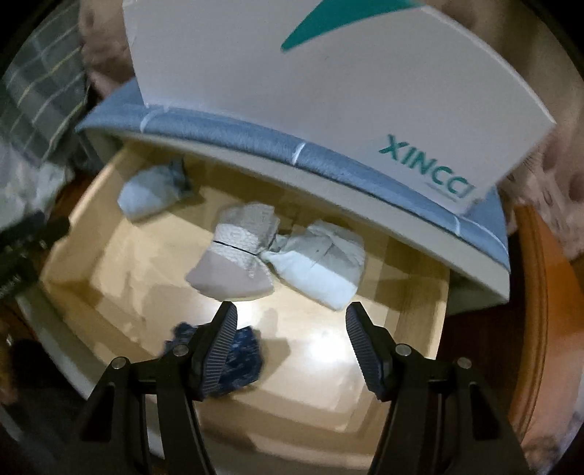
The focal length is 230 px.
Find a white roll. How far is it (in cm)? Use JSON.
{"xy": [321, 267], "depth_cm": 22.1}
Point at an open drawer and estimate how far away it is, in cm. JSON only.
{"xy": [120, 256], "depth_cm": 22.7}
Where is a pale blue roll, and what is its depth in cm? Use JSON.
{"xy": [150, 196], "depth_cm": 22.3}
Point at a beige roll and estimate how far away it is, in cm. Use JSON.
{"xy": [234, 267], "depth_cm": 20.5}
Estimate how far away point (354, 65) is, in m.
0.077
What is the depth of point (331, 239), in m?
0.239
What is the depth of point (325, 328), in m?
0.235
